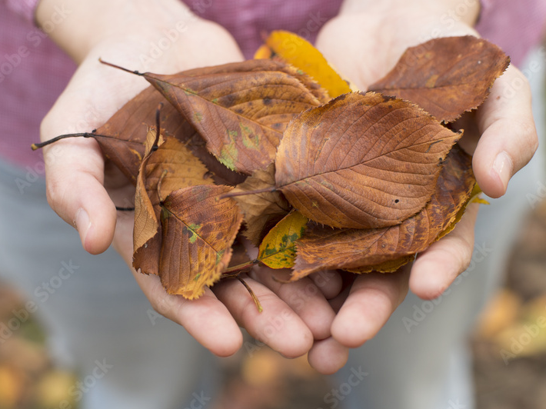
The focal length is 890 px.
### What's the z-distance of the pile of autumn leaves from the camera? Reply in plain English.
Close to 32.6 cm.

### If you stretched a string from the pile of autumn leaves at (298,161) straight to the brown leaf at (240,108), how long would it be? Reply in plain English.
The distance is about 3.5 cm.

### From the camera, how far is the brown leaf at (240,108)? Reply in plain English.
Maybe 34.4 cm.

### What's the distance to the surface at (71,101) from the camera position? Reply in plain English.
The surface at (71,101) sits about 34.4 cm away.

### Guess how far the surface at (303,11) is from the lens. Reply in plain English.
The surface at (303,11) sits about 39.4 cm away.

